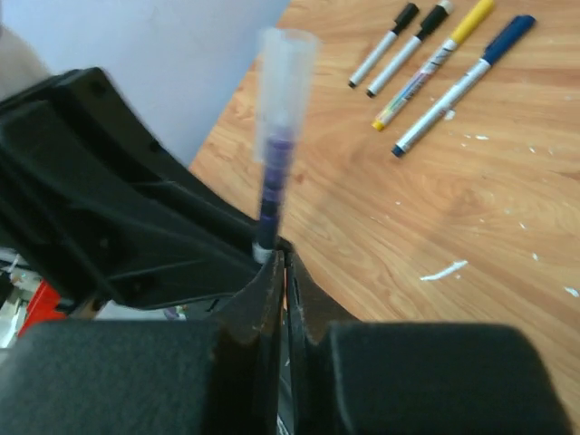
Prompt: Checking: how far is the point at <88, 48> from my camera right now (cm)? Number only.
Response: 59.8

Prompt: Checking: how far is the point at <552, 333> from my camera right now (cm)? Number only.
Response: 18.6

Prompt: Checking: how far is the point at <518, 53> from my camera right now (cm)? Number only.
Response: 26.9

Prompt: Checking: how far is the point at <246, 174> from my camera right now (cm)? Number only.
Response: 50.7

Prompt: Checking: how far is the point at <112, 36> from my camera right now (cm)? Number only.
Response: 60.7

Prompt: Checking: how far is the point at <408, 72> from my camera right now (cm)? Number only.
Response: 34.9

